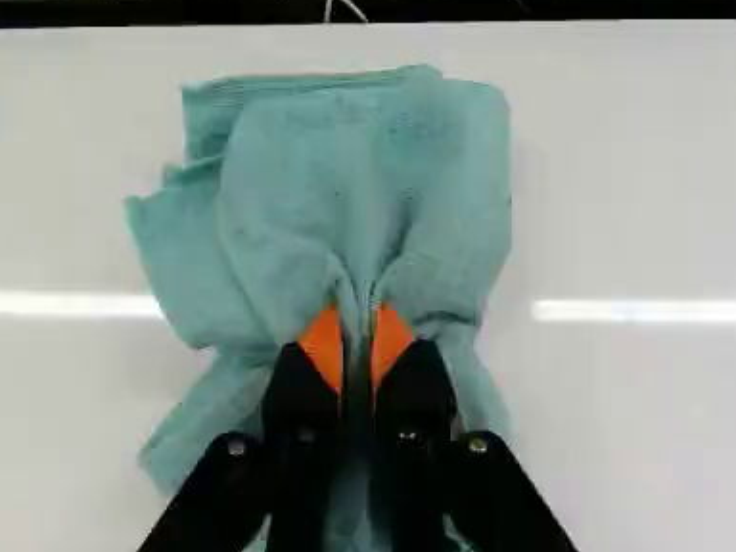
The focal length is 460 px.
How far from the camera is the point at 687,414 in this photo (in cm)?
20.6

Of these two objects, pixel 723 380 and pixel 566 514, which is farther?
pixel 723 380

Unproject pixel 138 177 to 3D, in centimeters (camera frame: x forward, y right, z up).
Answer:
(25.0, -12.9, 5.5)

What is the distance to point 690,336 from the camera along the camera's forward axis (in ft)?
0.727

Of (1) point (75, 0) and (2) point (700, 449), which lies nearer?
(2) point (700, 449)

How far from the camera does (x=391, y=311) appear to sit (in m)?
0.160

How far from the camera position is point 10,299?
0.217 metres

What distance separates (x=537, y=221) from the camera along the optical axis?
0.806ft

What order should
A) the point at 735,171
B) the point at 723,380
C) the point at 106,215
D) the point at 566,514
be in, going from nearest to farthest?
the point at 566,514 < the point at 723,380 < the point at 106,215 < the point at 735,171

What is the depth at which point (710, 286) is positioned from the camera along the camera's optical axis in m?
0.233

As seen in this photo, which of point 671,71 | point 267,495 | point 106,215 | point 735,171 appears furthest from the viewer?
point 671,71

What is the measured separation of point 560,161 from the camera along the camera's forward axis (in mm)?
264

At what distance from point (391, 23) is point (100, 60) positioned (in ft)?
0.648

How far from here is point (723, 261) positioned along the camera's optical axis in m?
0.239

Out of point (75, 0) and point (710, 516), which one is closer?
point (710, 516)

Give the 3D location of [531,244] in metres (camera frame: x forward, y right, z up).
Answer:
(0.240, 0.084, 0.017)

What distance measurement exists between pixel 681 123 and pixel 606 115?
0.045 meters

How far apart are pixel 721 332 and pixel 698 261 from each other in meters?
0.038

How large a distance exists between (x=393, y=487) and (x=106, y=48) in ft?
1.072

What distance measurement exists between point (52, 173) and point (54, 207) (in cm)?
2.5

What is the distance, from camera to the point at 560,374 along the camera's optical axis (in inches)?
8.34

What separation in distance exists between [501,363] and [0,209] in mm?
271

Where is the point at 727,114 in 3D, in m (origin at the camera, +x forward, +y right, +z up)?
(0.283, 0.221, 0.100)
